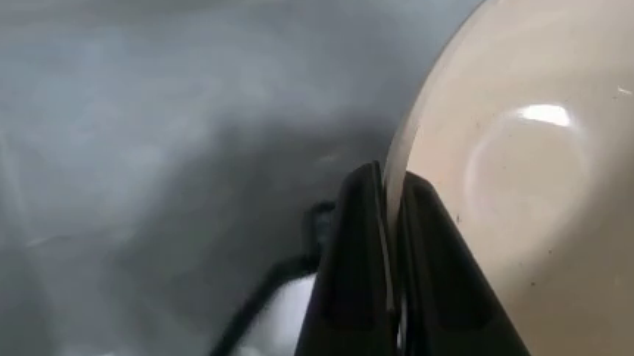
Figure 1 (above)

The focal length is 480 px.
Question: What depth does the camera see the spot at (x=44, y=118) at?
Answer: ~625 millimeters

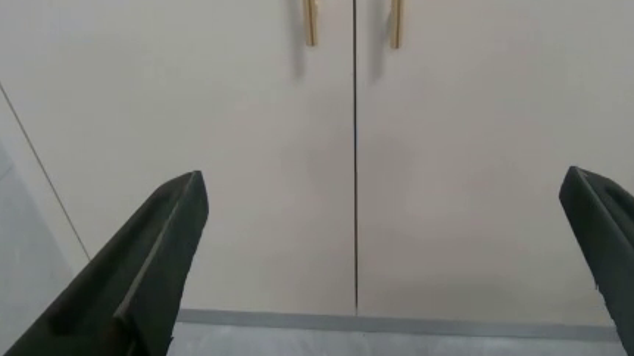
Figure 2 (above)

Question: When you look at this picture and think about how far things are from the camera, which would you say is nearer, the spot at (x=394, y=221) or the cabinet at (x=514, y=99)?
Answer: the cabinet at (x=514, y=99)

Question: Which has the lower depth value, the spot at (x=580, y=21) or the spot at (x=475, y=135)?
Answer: the spot at (x=580, y=21)

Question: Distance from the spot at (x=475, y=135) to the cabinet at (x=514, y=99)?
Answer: ~59 millimeters

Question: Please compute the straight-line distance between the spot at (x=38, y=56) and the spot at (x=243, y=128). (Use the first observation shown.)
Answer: ~259 millimeters

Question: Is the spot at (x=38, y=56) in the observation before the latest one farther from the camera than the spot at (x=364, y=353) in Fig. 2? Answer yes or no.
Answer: no

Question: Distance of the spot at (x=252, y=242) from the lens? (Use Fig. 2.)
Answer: ~689 millimeters

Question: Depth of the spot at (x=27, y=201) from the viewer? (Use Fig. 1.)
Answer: ~636 millimeters

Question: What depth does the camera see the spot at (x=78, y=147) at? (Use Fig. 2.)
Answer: ~617 millimeters

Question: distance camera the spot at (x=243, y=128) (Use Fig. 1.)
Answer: ~648 millimeters

